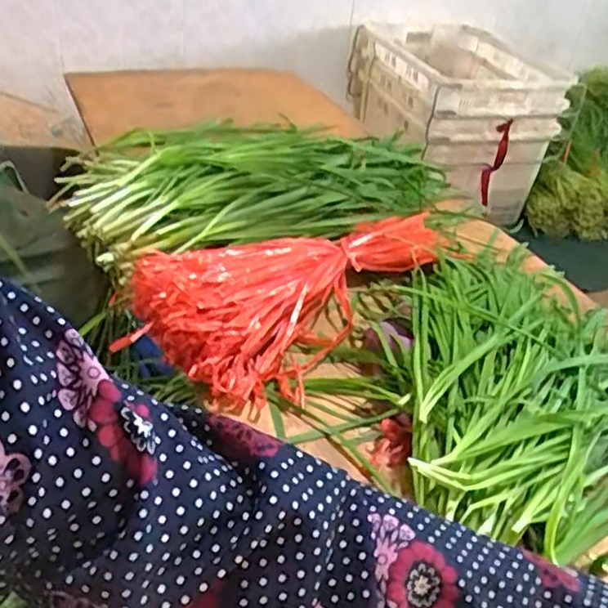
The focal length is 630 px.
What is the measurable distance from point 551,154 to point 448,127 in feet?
1.380

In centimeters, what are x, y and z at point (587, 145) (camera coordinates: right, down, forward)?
(93.4, -52.3, 208.1)

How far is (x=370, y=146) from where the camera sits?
851mm

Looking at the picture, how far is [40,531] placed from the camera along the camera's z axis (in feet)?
0.690

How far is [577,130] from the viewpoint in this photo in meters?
1.999

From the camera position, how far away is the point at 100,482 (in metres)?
0.217

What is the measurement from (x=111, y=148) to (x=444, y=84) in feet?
3.360

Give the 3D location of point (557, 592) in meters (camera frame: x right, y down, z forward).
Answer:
(0.123, 0.139, 0.306)

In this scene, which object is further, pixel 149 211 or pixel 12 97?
pixel 12 97

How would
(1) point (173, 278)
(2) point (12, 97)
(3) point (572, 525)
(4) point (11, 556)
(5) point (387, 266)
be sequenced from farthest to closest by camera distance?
(2) point (12, 97) > (5) point (387, 266) > (1) point (173, 278) > (3) point (572, 525) > (4) point (11, 556)

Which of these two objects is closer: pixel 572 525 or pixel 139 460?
pixel 139 460

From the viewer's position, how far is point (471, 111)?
165.7 cm

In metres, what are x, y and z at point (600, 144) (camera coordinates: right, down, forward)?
(0.992, -0.535, 2.119)

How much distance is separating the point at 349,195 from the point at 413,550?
546 mm

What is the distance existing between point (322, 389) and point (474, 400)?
137mm

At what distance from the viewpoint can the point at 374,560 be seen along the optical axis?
0.904 feet

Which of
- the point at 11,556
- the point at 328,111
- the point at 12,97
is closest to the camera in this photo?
the point at 11,556

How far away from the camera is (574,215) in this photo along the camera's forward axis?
6.970 ft

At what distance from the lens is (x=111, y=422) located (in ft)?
0.724

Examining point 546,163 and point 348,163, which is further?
point 546,163

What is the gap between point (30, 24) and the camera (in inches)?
74.37

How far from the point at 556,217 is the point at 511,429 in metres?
1.805

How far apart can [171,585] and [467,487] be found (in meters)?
0.232
